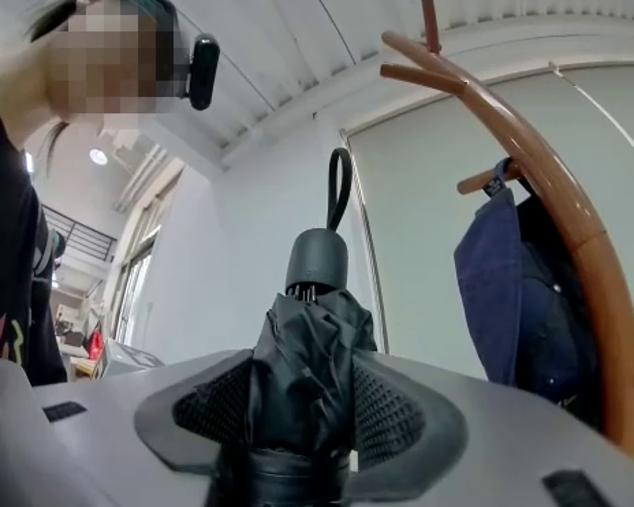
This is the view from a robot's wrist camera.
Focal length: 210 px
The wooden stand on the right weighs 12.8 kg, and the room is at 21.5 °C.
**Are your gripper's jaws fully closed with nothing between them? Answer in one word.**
No

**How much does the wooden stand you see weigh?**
The wooden stand weighs 12.8 kg.

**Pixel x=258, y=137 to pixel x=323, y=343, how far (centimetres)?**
179

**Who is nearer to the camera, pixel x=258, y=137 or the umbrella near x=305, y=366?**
umbrella near x=305, y=366

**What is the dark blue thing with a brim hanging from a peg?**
It is a hat.

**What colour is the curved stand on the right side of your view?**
Glossy brown

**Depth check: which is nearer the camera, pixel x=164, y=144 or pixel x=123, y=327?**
pixel x=164, y=144

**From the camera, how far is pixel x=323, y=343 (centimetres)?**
10

